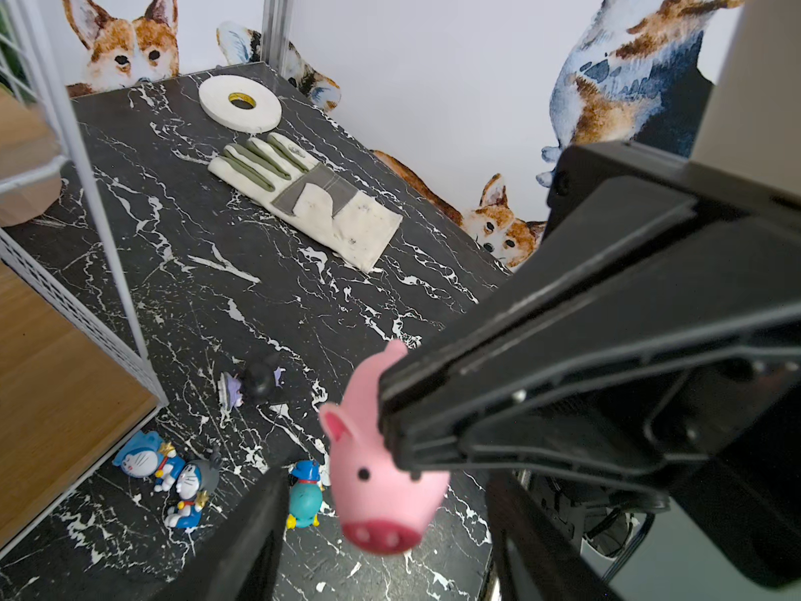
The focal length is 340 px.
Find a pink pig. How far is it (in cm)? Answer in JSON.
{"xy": [398, 522], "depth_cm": 6.9}
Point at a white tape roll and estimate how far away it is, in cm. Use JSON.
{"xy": [225, 88], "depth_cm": 53.3}
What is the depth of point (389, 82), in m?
0.590
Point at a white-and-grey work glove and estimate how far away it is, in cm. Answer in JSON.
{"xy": [271, 170], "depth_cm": 48.3}
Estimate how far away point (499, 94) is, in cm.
51.2
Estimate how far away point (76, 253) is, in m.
0.332
